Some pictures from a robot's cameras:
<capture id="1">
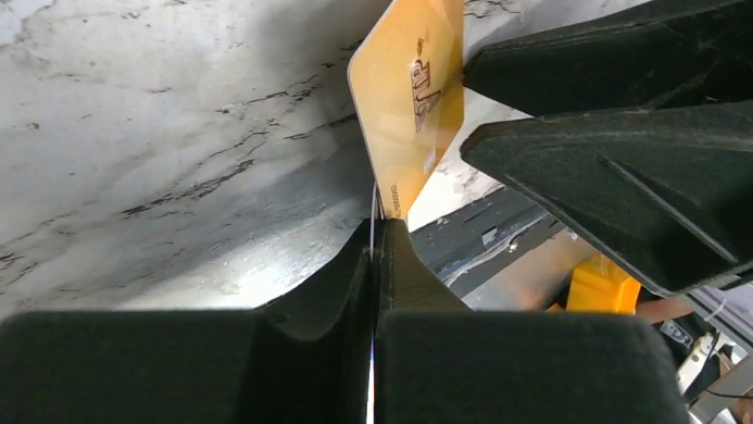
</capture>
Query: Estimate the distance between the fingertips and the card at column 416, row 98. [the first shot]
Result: About 1.7 inches from the card at column 416, row 98.
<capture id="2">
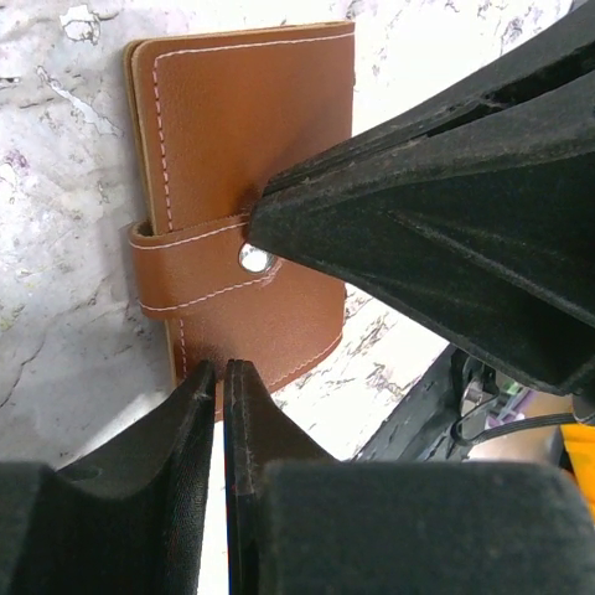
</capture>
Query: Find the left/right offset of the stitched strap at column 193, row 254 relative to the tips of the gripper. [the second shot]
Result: Approximately 0.2 inches to the left.
